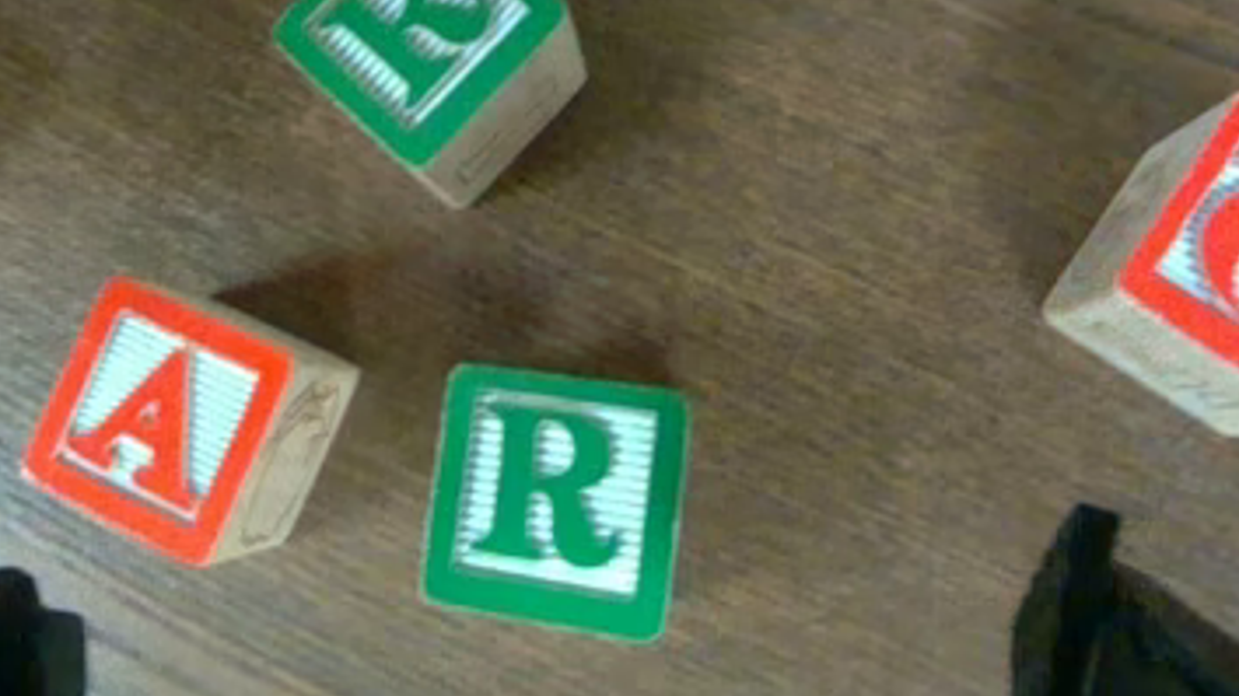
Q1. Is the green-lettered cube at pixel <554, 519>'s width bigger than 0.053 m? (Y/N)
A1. N.

